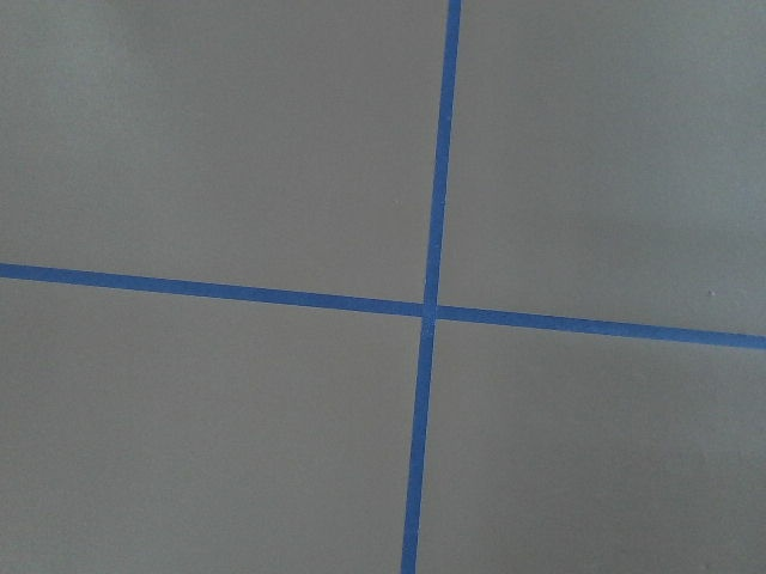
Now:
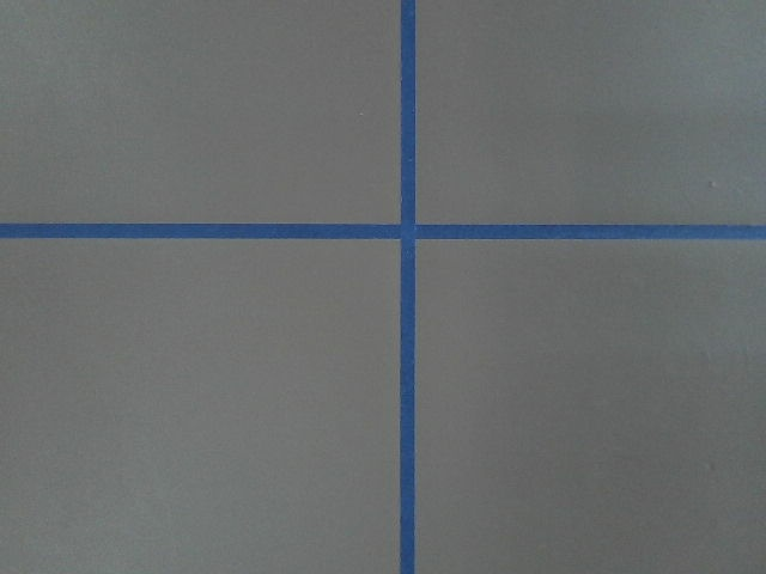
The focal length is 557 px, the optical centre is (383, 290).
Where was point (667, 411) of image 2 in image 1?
[665, 507]
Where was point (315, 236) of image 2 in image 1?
[342, 307]
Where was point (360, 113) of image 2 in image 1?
[395, 199]
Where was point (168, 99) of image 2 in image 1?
[221, 170]
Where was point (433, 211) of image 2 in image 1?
[455, 294]
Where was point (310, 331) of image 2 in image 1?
[328, 397]
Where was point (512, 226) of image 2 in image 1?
[527, 315]
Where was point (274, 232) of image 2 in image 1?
[305, 300]
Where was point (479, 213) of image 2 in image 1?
[497, 300]
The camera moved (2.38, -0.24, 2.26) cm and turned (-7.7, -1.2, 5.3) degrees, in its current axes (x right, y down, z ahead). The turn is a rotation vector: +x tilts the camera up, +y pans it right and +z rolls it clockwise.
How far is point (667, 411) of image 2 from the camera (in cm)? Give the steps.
Match in image 1: (665, 507)
Lens distortion: small
Corrected for the turn = (665, 507) rotated by (7.7, 1.2, -5.3) degrees = (684, 400)
Parallax in x = 684 - 667 = 17 px
Pixels from centre = 684 - 383 = 301 px
Depth = (focal length * move right - pixels from centre * move ahead) / parallax = (557 * 2.38 - 301 * 2.26) / 17 = (1325.66 - 680.26) / 17 = 645.4 / 17 = 38.0 cm
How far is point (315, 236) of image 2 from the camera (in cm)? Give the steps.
Match in image 1: (342, 307)
Lens distortion: small
Corrected for the turn = (342, 307) rotated by (7.7, 1.2, -5.3) degrees = (352, 235)
Parallax in x = 352 - 315 = 37 px
Pixels from centre = 352 - 383 = -31 px
Depth = (focal length * move right - pixels from centre * move ahead) / parallax = (557 * 2.38 - (-31) * 2.26) / 37 = (1325.66 - (-70.06)) / 37 = 1395.72 / 37 = 37.7 cm
